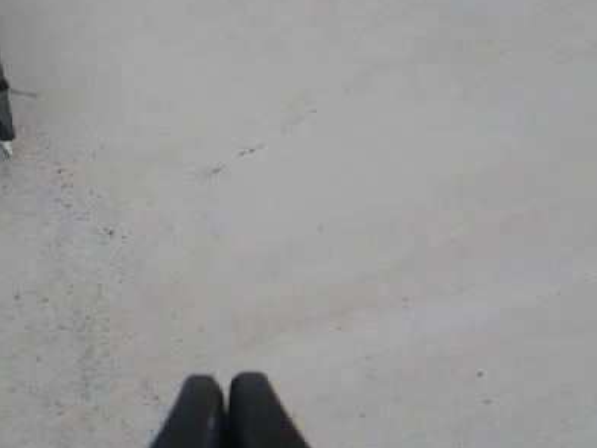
1. Tell me the distance between the camera and the point at (17, 208). Answer in cm. Answer in a sentence.
The point at (17, 208) appears at a camera distance of 27.2 centimetres.
2. Tell me the distance between the camera and the point at (127, 364). Answer in cm. Answer in a sentence.
The point at (127, 364) appears at a camera distance of 23.2 centimetres.
3. Tell me the distance between the camera and the point at (242, 439). Answer in cm. Answer in a sentence.
The point at (242, 439) appears at a camera distance of 9.4 centimetres.
4. Tell me the distance between the camera and the point at (581, 214). Answer in cm. Answer in a sentence.
The point at (581, 214) appears at a camera distance of 24.1 centimetres.
